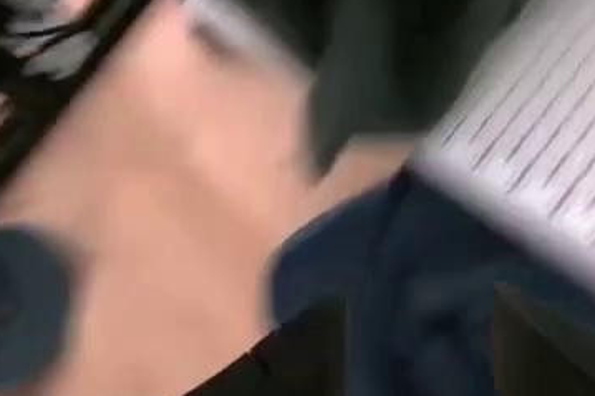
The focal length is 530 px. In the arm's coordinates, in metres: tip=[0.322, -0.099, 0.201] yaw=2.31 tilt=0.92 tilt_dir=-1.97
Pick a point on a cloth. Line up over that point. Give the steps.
Cloth: pixel (400, 252)
Spot straight below the gripper: (501, 357)
Error right in the image ≈ -0.088 m
Error up in the image ≈ 0.092 m
Image right, in the arm's axes = (cos(yaw), sin(yaw)) = (cos(2.31), sin(2.31)) = (-0.674, 0.739)
Image up, in the arm's axes = (-sin(yaw), cos(yaw)) = (-0.739, -0.674)
Move = error right * image right + error up * image up = -0.088 * (-0.674, 0.739) + 0.092 * (-0.739, -0.674) = (-0.009, -0.127) m
Goal = tip + move = (0.322, -0.099) + (-0.009, -0.127) = (0.313, -0.226) m
Length of the move = sqrt((-0.009)^2 + (-0.127)^2) = 0.127 m
Lined up already (within 0.02 m)? 0.127 >= 0.02, so no
